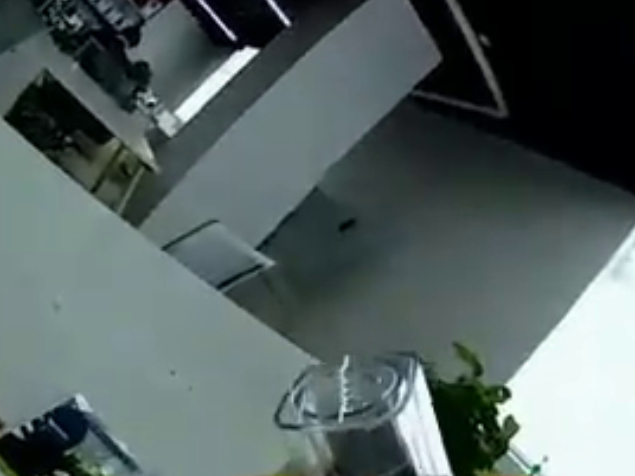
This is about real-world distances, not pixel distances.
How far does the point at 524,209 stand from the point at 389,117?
70.28 inches

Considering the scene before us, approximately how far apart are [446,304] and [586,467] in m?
1.343

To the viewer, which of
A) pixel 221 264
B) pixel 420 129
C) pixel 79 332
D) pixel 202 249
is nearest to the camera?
pixel 79 332

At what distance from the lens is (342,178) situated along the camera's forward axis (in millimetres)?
4277

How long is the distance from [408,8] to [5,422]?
3340 mm

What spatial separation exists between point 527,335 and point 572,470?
32.64 inches

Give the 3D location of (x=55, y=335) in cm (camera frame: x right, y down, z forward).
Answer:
(-30.9, 10.9, 52.1)

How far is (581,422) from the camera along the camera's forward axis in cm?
220.0

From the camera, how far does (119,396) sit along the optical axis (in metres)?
0.529

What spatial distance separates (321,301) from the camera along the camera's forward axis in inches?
143.08

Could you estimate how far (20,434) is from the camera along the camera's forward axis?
34.2 centimetres

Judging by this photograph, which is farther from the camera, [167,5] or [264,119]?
[167,5]

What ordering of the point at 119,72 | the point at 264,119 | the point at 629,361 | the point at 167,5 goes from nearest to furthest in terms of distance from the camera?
the point at 629,361
the point at 264,119
the point at 119,72
the point at 167,5

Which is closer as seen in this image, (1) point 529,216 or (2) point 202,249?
(2) point 202,249

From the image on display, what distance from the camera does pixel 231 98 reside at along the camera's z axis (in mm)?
3179

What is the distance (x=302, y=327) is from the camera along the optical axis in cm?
360.0

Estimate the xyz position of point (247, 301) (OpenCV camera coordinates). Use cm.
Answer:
(-58.0, 51.9, 407.4)

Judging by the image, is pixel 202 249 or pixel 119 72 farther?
pixel 119 72

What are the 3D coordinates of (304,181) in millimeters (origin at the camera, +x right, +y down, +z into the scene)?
(-91, -382, 3365)

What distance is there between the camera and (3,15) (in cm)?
164.9

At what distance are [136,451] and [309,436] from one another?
45.0cm

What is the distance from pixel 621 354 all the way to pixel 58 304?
2.619 meters

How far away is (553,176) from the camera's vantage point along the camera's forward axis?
10.241 feet
